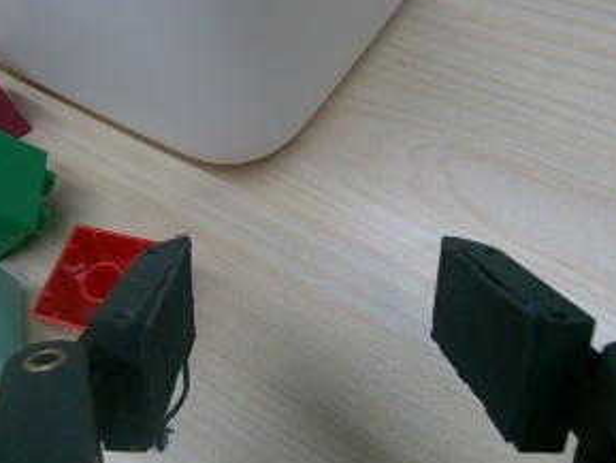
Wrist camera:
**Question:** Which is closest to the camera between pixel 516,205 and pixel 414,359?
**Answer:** Of the two, pixel 516,205 and pixel 414,359, the one nearest the camera is pixel 414,359.

